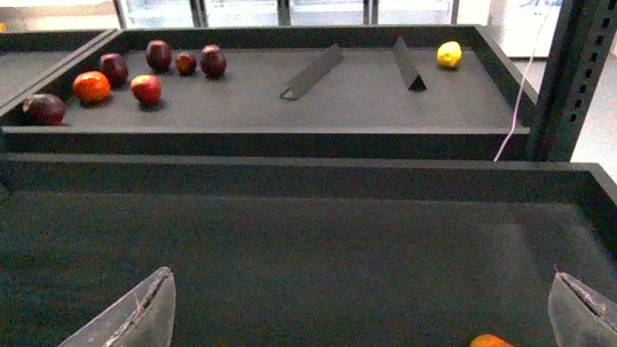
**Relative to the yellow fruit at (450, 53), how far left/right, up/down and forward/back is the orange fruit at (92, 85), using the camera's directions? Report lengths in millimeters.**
left 963, down 108, back 87

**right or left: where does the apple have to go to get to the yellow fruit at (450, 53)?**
right

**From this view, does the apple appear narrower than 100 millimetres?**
yes

